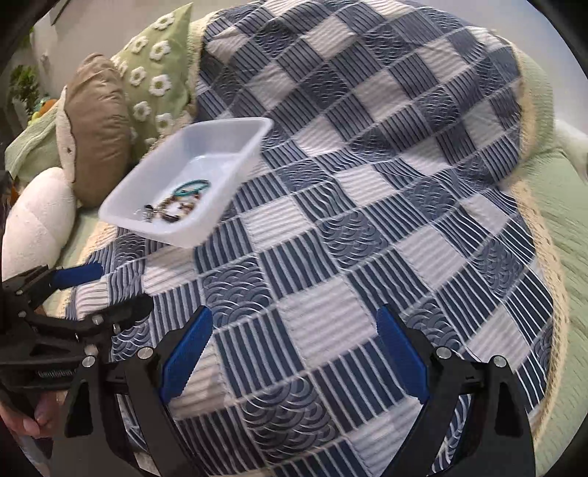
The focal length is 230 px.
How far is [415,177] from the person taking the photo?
1.051 feet

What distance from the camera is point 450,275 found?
0.216m

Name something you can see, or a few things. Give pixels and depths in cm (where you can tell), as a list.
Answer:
- cream fringe (529, 205)
- green daisy cushion (150, 76): 28.8 cm
- plain pale wall (110, 26)
- tan cushion (99, 128)
- blue-and-white checked quilt (330, 228): 27.5 cm

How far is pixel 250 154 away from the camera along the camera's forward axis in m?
0.313

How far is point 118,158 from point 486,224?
2.070 ft

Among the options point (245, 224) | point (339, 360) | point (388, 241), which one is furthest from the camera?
point (245, 224)

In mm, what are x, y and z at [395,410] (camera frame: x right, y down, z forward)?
(91, 147, 145)

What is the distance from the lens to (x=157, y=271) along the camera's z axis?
0.839ft

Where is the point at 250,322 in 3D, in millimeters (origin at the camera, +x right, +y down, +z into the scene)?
(-41, 77, 212)

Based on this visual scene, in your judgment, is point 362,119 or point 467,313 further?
point 362,119

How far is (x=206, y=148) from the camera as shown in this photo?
421 millimetres

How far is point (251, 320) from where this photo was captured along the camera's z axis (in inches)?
8.41

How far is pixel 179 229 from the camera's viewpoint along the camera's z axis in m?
0.205

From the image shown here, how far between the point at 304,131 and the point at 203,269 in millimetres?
312

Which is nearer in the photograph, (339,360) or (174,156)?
(339,360)

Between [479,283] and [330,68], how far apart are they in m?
0.401

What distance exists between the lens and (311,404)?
0.529ft

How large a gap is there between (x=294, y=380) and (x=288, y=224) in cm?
18.4
